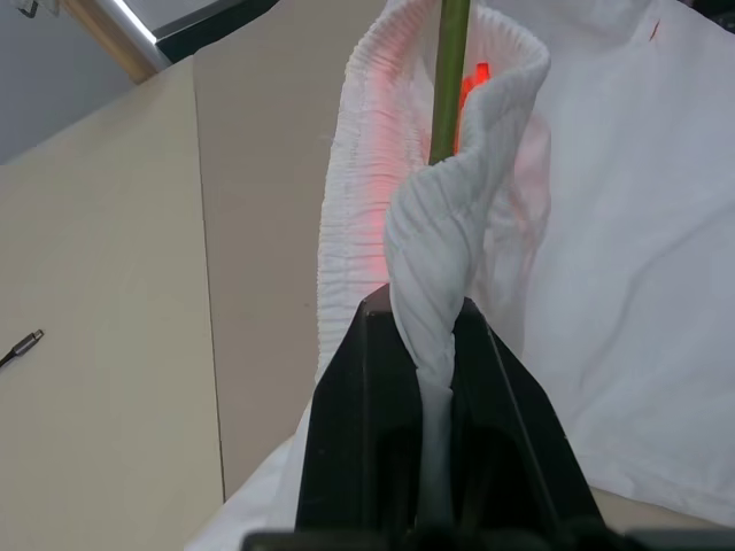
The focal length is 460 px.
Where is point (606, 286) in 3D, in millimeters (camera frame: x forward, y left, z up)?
(234, -127, -5)

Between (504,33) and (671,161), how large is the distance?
0.641 ft

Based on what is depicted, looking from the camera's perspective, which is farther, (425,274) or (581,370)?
(581,370)

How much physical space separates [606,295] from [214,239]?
11.84 inches

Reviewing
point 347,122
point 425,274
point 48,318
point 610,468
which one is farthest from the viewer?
point 48,318

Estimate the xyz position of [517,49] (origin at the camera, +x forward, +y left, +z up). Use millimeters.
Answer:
(110, -37, 56)

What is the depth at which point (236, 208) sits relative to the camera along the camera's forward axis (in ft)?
1.300

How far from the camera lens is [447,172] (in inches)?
2.72

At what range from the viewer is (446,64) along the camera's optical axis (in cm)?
9.1

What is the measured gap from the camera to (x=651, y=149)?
25.8cm

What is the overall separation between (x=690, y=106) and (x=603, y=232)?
0.358 feet

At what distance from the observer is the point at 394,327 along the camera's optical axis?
0.066 meters

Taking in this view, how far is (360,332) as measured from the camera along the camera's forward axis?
6.6cm

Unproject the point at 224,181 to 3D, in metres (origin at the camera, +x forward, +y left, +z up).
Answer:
(0.423, 0.131, 0.089)

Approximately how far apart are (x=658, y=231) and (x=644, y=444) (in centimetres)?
11.1

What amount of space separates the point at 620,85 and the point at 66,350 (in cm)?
48.0

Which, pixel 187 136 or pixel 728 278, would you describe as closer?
pixel 728 278

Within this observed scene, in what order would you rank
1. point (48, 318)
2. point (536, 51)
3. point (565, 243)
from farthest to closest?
point (48, 318)
point (565, 243)
point (536, 51)

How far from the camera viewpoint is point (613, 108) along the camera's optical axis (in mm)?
285

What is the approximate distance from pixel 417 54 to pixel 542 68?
5.3 centimetres

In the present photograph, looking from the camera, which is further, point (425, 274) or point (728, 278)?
point (728, 278)

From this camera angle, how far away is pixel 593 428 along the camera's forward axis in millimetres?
207

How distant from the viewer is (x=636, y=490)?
0.191 meters
